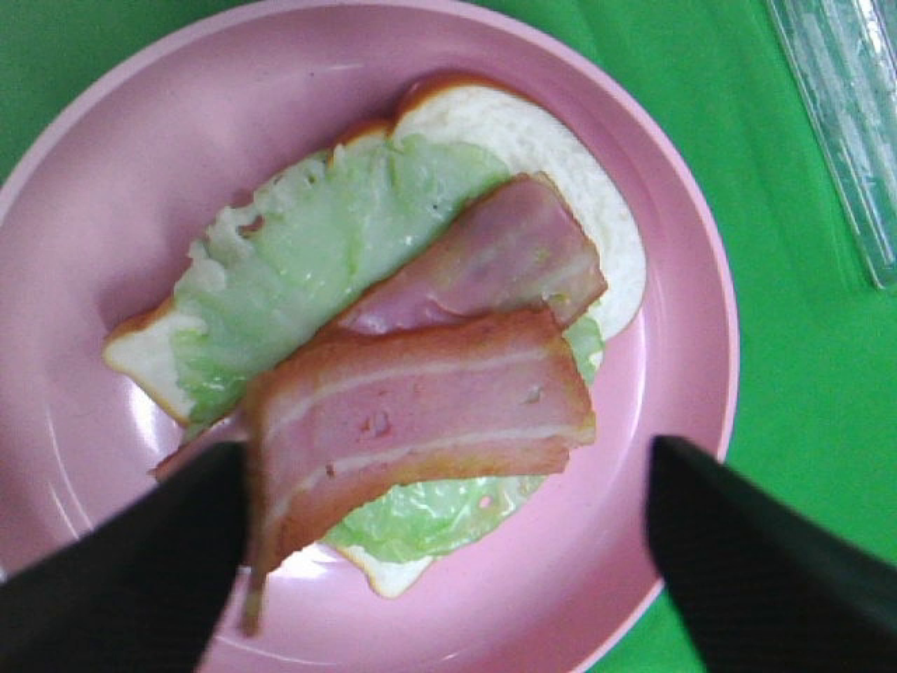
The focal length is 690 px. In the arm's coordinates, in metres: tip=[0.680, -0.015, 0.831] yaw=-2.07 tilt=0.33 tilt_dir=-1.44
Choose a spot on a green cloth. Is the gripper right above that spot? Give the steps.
Green cloth: pixel (702, 62)
Spot straight below the gripper: (376, 384)
Error right in the image ≈ 0.112 m
Error up in the image ≈ 0.093 m
Image right, in the arm's axes = (cos(yaw), sin(yaw)) = (cos(-2.07), sin(-2.07)) = (-0.479, -0.878)
Image up, in the arm's axes = (-sin(yaw), cos(yaw)) = (0.878, -0.479)
Move = error right × image right + error up × image up = 0.112 × (-0.479, -0.878) + 0.093 × (0.878, -0.479) = (0.028, -0.143) m
Goal = tip + move = (0.680, -0.015) + (0.028, -0.143) = (0.708, -0.158) m
Length of the move = √(0.028² + (-0.143)²) = 0.146 m
Lined up (within 0.02 m)? 0.146 ≥ 0.02, so no
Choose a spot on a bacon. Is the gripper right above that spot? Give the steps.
Bacon: pixel (362, 414)
Spot straight below the gripper: (376, 384)
Error right in the image ≈ -0.004 m
Error up in the image ≈ -0.008 m
Image right, in the arm's axes = (cos(yaw), sin(yaw)) = (cos(-2.07), sin(-2.07)) = (-0.479, -0.878)
Image up, in the arm's axes = (-sin(yaw), cos(yaw)) = (0.878, -0.479)
Move = error right × image right + error up × image up = -0.004 × (-0.479, -0.878) + (-0.008) × (0.878, -0.479) = (-0.005, 0.007) m
Goal = tip + move = (0.680, -0.015) + (-0.005, 0.007) = (0.675, -0.008) m
Length of the move = √((-0.005)² + 0.007²) = 0.009 m
Lined up (within 0.02 m)? 0.009 < 0.02, so yes
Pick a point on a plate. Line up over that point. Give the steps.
Plate: pixel (254, 87)
Spot straight below the gripper: (376, 384)
Error right in the image ≈ -0.029 m
Error up in the image ≈ 0.076 m
Image right, in the arm's axes = (cos(yaw), sin(yaw)) = (cos(-2.07), sin(-2.07)) = (-0.479, -0.878)
Image up, in the arm's axes = (-sin(yaw), cos(yaw)) = (0.878, -0.479)
Move = error right × image right + error up × image up = -0.029 × (-0.479, -0.878) + 0.076 × (0.878, -0.479) = (0.081, -0.011) m
Goal = tip + move = (0.680, -0.015) + (0.081, -0.011) = (0.761, -0.026) m
Length of the move = √(0.081² + (-0.011)²) = 0.082 m
Lined up before moving (within 0.02 m)? 0.082 ≥ 0.02, so no
